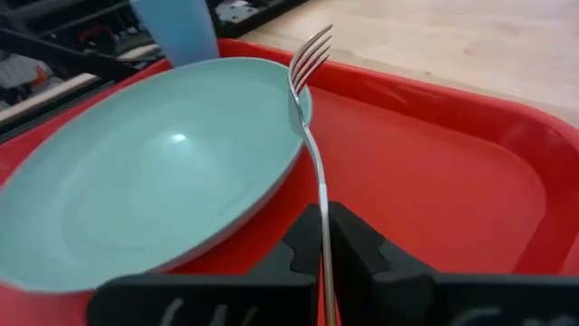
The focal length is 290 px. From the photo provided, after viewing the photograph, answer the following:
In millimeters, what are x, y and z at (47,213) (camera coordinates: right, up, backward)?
(-184, -37, -220)

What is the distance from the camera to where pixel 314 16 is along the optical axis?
442 millimetres

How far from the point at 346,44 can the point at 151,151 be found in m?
0.249

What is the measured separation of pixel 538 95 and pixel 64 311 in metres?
0.357

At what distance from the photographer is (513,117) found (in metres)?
0.175

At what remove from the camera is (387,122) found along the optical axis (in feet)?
0.761

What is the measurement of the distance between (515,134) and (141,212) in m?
0.253

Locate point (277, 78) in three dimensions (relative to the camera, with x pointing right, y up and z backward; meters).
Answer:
(-0.012, 0.076, -0.261)

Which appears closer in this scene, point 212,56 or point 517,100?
point 517,100

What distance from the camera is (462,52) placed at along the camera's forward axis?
290 mm

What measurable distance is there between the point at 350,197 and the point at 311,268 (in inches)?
5.17

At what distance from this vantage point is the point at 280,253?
0.068m

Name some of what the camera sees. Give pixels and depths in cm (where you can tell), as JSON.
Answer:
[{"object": "blue cup", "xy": [172, 26], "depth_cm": 31.4}, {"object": "fork", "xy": [323, 201]}]

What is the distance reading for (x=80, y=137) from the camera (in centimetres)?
27.7

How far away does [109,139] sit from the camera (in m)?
0.284

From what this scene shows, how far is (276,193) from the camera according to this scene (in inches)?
7.97

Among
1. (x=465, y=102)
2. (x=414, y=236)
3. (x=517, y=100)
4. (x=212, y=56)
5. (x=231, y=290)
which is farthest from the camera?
(x=212, y=56)

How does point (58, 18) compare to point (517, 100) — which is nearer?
point (517, 100)
